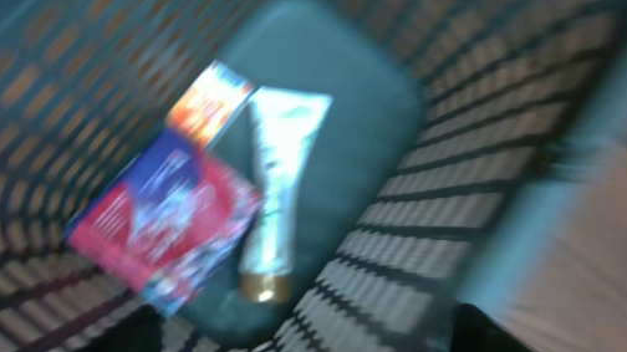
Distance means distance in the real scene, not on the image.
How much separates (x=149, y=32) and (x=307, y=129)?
191 mm

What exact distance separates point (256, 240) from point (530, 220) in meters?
0.267

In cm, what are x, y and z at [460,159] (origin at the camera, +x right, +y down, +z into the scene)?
(11.0, -1.2, 30.6)

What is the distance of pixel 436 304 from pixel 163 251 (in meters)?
0.240

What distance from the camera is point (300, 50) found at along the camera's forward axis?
1.507 ft

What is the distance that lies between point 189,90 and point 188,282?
0.195 m

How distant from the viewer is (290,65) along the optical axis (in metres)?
0.456

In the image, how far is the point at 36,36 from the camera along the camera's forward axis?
225mm

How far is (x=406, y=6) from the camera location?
38.5cm

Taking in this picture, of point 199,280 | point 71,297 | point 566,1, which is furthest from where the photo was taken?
point 199,280

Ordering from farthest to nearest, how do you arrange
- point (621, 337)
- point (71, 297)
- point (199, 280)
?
point (621, 337), point (199, 280), point (71, 297)

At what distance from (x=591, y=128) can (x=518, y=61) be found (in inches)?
5.59

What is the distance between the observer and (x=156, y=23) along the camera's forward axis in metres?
0.310

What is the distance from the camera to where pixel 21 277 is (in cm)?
26.8

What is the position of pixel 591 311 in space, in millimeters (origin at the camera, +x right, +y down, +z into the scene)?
(340, 166, 497)

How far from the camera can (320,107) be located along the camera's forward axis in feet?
1.486

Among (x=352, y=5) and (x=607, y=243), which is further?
(x=607, y=243)

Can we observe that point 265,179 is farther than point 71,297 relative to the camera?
Yes

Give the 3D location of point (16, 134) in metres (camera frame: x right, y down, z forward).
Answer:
(-0.195, -0.027, 0.257)

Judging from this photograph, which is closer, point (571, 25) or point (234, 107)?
point (571, 25)

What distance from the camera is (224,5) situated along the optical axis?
0.375m

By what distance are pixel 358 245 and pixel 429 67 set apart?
204 mm

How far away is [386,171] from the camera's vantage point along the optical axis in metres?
0.450
